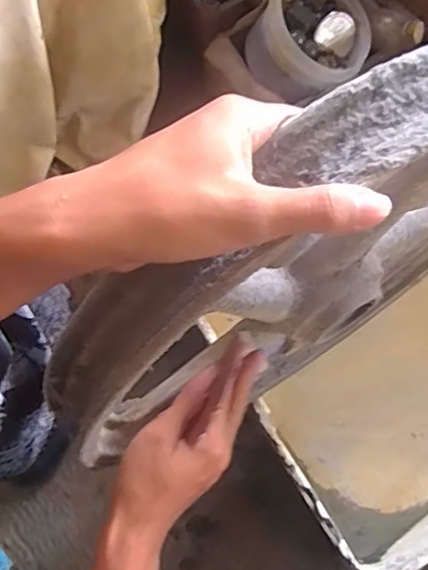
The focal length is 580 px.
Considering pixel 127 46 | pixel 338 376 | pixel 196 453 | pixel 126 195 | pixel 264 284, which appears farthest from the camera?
pixel 338 376

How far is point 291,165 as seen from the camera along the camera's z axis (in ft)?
0.93

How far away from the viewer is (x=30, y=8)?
0.56m

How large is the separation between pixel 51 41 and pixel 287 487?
624mm

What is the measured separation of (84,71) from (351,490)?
23.98 inches

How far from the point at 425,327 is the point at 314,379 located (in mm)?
175

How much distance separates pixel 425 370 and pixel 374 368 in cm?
7.0

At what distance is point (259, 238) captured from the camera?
250mm

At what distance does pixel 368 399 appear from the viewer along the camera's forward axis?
75.3 cm

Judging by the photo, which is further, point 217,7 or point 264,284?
point 217,7

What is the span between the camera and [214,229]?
0.24 m

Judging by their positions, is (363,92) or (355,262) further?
(355,262)

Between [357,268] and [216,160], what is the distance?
0.22 meters

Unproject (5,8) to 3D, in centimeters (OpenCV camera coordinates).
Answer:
(-19.2, -25.7, 54.0)

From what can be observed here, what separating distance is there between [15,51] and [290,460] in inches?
20.46

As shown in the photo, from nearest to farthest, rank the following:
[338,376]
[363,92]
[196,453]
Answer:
[363,92] < [196,453] < [338,376]

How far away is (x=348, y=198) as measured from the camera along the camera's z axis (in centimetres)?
24.7

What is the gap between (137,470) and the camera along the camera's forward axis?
42.7 centimetres

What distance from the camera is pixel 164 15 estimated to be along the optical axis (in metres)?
0.79

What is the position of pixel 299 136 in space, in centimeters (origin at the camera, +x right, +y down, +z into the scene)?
(4.2, -7.3, 27.9)

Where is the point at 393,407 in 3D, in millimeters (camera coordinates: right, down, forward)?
(233, 157, 748)

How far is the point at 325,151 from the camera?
28.3 cm

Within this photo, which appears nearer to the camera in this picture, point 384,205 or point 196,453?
point 384,205
